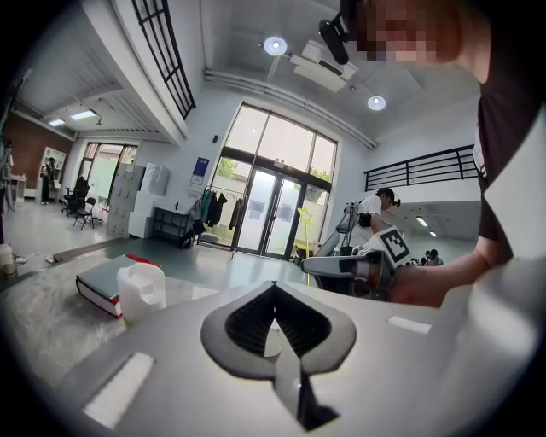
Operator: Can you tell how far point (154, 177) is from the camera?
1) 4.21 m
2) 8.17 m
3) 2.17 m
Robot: 3
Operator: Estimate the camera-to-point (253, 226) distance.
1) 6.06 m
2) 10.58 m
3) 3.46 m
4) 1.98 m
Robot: 3
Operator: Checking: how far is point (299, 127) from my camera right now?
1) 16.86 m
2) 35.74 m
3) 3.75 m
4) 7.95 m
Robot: 3
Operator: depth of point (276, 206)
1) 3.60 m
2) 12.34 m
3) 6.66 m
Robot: 1
